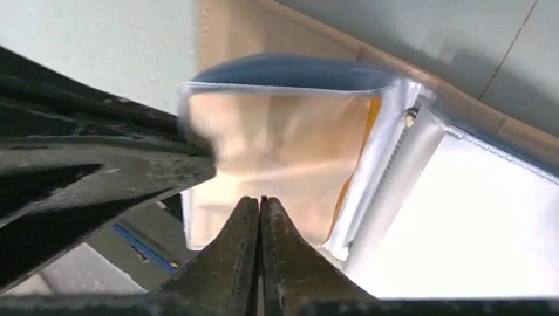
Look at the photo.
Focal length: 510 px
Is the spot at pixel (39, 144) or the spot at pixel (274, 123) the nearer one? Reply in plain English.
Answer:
The spot at pixel (39, 144) is closest.
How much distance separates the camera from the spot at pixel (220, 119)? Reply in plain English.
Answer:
It's 0.144 metres away.
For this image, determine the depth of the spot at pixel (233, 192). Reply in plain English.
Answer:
Roughly 0.164 metres.
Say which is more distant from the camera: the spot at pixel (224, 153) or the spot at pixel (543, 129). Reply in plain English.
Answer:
The farther one is the spot at pixel (224, 153).
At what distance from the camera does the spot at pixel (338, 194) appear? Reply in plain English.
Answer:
Roughly 0.174 metres from the viewpoint.
